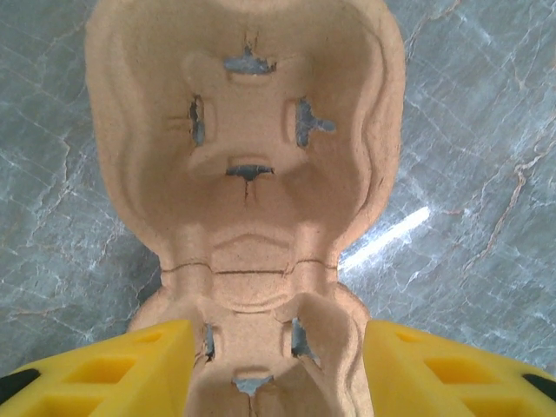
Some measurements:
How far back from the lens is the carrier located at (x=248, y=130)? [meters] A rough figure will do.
0.16 m
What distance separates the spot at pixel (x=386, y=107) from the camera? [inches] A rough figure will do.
5 in
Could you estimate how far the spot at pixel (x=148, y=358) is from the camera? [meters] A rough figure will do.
0.07 m
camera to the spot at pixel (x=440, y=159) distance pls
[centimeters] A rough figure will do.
17 cm
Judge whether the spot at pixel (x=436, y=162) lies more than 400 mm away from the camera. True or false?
false
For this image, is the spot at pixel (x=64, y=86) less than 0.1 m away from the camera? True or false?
false
